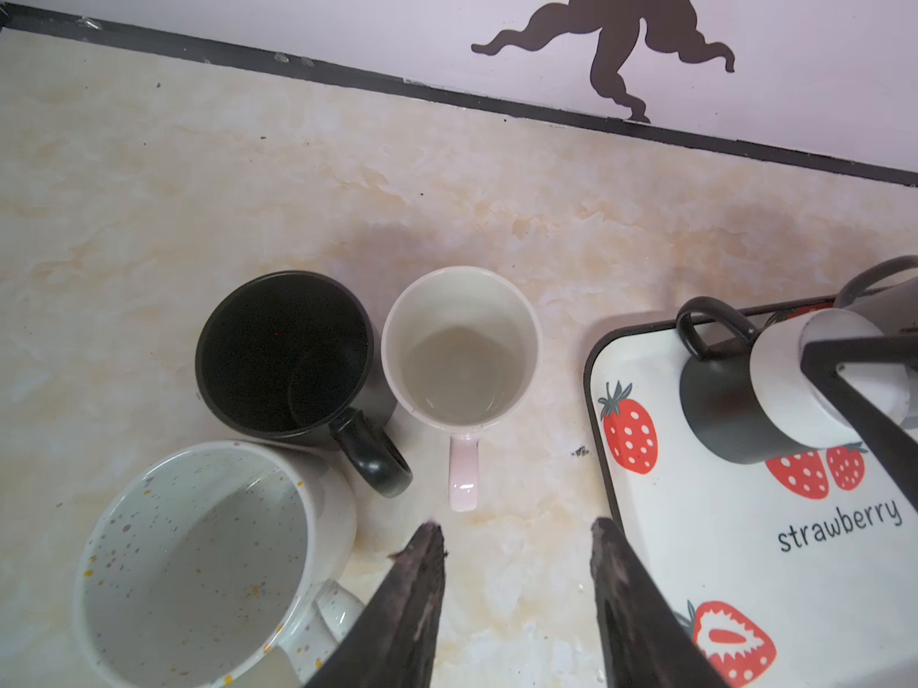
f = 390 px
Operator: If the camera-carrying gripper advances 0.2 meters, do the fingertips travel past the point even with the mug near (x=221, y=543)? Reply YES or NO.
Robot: YES
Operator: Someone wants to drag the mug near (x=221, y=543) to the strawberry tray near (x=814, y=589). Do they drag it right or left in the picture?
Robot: right
